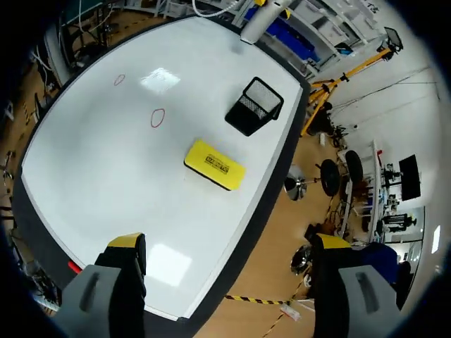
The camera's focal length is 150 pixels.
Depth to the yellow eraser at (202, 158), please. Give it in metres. About 0.257 m from the camera.
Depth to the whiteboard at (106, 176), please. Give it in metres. About 0.202 m from the camera.
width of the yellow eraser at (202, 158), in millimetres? About 52 mm, judging by the image.
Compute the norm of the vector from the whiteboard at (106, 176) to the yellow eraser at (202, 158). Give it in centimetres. Around 18.8 cm, point to point.
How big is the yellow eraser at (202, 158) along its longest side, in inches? It's 4.3 in long.
